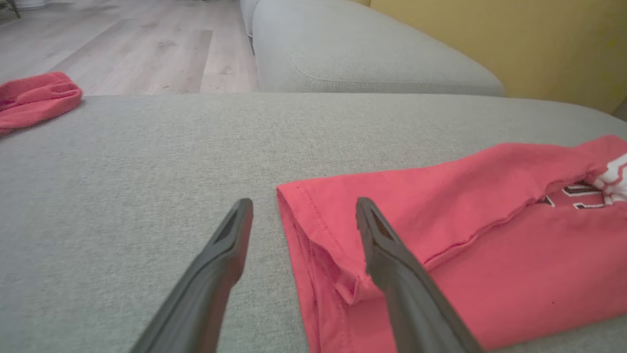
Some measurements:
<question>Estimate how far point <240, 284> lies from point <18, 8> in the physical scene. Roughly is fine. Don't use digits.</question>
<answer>Three hundred twenty-four centimetres.</answer>
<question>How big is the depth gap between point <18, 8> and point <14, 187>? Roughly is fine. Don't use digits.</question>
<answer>One hundred seventy-two centimetres.</answer>
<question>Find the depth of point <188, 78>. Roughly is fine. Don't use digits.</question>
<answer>One hundred twenty-five centimetres.</answer>
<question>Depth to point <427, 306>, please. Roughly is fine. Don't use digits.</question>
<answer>Six centimetres.</answer>
